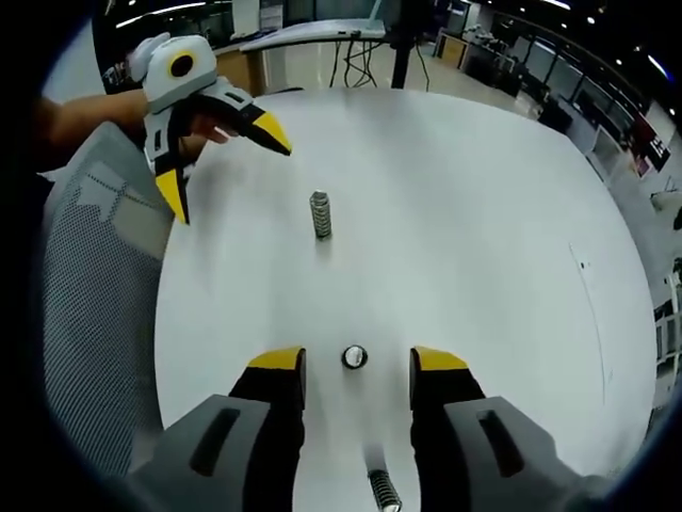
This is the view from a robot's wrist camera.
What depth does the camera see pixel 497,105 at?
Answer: Around 217.6 centimetres.
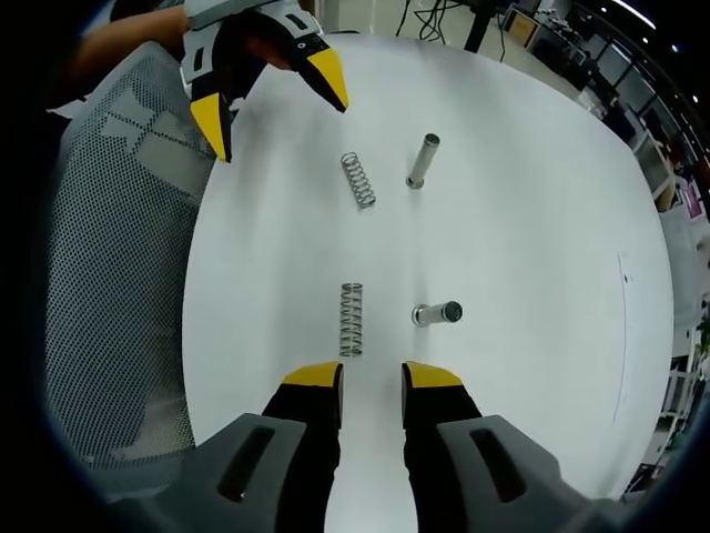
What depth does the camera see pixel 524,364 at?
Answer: Around 15.9 centimetres.
